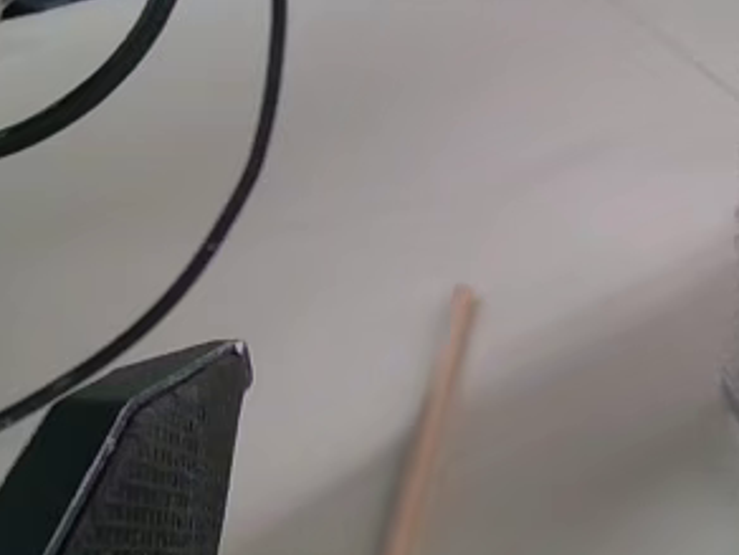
Input: Report the point-to-point distance between point (636,358) and point (191,523). In cm, please. Tell me briefly.
Output: About 29.2 centimetres.
Input: Range to point (191,523)? In cm, please. Tell me briefly.
Output: 8.6 centimetres or so.
Input: Can you estimate how far point (676,546) is from point (737,454)? In cm, please. Tell me briefly.
Output: Around 4.1 centimetres, point to point.
Input: Quick one: depth of point (623,371)? In cm, please. Tell me briefly.
Output: I'd estimate 35.2 centimetres.
Input: what is distance of point (737,454) to the camera
In cm, please. Tell me briefly.
Output: Estimated at 31.3 centimetres.
Input: Camera distance of point (590,295)? In cm, please. Tell me briefly.
Output: That's 38.7 centimetres.
Input: What's the distance from my viewpoint to point (676,546)? In cm, please. Tell me briefly.
Output: About 29.2 centimetres.
Input: How far does the camera sit from point (636,358)? In cm, please. Tell me briefly.
Output: Depth: 35.5 centimetres.
